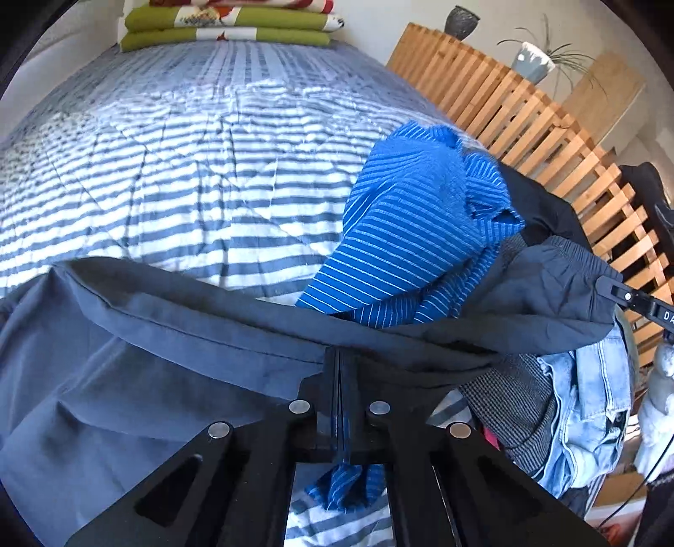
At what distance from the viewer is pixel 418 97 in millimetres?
636

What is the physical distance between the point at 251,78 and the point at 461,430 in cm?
58.9

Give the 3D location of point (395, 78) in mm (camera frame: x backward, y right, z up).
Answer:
(-713, 209, 766)

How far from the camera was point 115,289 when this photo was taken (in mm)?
116

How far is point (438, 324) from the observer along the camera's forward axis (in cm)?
13.9

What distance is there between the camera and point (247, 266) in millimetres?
175

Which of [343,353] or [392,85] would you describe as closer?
[343,353]

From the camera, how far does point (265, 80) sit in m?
0.35

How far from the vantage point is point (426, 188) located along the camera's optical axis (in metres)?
0.13

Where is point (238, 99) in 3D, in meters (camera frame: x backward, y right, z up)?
(-0.292, -0.150, 0.278)

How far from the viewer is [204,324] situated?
12.3 centimetres

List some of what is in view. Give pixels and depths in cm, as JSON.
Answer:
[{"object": "blue striped garment", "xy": [413, 227], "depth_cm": 12.6}]

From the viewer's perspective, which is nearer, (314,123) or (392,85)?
(314,123)

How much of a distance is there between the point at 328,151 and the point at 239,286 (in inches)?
7.96

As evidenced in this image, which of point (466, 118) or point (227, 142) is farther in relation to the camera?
point (466, 118)

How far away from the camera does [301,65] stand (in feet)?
1.63

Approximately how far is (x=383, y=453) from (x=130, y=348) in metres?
0.14

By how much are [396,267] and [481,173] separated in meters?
0.12
